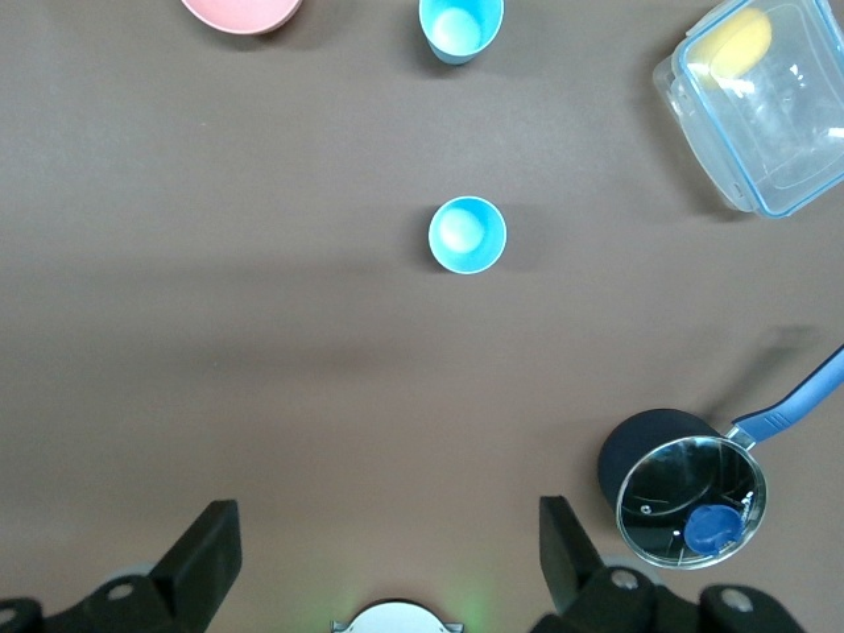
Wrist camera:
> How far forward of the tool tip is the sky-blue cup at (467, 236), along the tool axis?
About 42.2 centimetres.
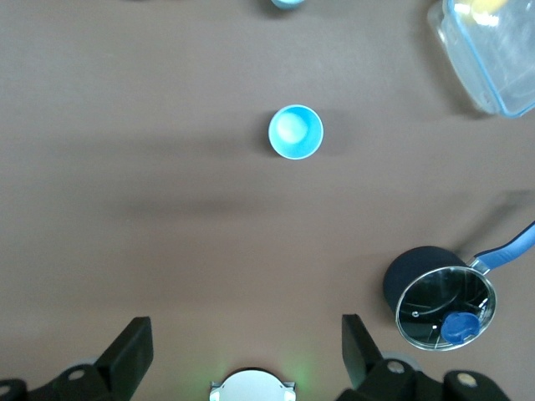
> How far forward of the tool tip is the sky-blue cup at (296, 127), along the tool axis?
About 37.6 centimetres.
